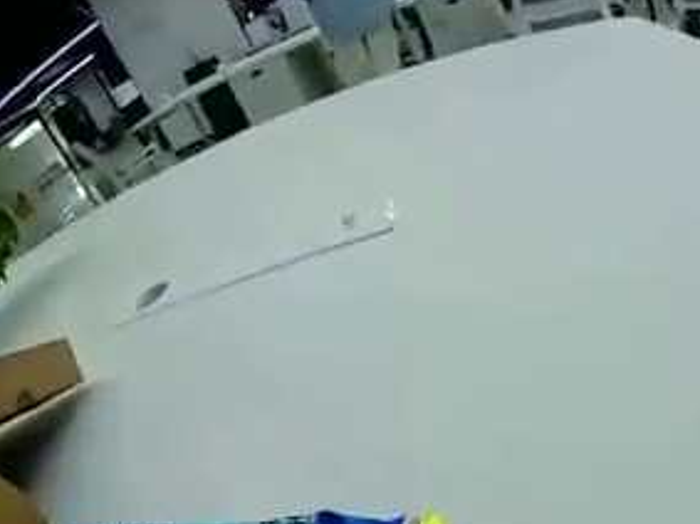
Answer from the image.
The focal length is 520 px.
Along the viewing direction, how far away is the point at (231, 231)? A rough figure will do. Answer: 55 centimetres
i need the depth for the point at (105, 470)
A rough figure will do. Answer: 30 centimetres
Where along the depth axis is the point at (456, 520), counting from the camera? A rough figure will do. Answer: 18 centimetres
How far is the point at (201, 500) from where the picture was taken? A rough figure will do. Answer: 24 centimetres
How far does the point at (290, 48) lie from the point of view of this shot? A rough figure will do. Answer: 294 centimetres
i need the depth for the point at (11, 102)
A rough figure will do. Answer: 506 centimetres
